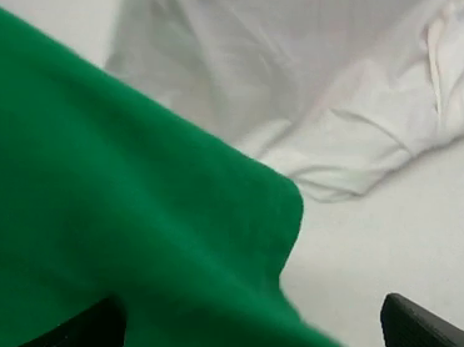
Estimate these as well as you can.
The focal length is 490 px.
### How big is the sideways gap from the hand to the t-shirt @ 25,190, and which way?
left: 0.058 m

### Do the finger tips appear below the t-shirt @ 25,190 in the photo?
yes

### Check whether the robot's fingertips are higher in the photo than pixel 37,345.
yes

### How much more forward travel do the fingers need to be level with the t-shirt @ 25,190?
0.006 m

